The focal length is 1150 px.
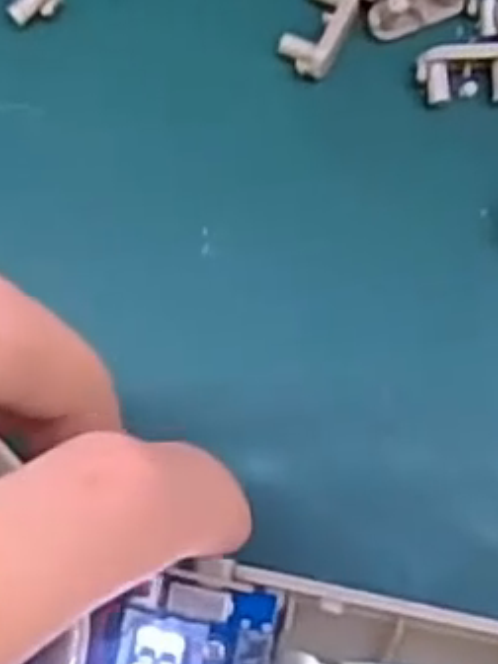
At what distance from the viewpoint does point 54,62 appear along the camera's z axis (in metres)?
0.206

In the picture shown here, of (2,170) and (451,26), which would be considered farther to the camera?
(451,26)

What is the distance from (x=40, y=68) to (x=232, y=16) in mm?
36

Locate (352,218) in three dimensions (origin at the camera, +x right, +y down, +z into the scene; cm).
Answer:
(1.8, -2.0, 21.2)

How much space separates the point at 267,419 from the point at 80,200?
0.050 m

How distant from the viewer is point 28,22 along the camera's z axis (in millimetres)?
205

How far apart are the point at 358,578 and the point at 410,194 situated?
0.229ft

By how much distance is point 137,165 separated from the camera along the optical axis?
0.671 ft

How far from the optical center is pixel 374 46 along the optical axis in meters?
0.217

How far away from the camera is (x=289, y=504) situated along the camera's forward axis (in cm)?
19.9

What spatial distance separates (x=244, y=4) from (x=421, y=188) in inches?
1.82

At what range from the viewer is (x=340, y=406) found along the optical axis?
205 mm

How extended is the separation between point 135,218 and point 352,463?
0.057 m

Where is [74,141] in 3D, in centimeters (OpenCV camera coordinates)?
(-3.1, -3.3, 20.3)

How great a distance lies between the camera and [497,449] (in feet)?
0.682

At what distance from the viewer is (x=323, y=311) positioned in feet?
0.683

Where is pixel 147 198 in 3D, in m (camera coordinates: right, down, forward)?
(-0.018, -0.023, 0.204)

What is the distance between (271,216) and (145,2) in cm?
4.5

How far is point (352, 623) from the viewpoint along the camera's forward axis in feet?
0.572
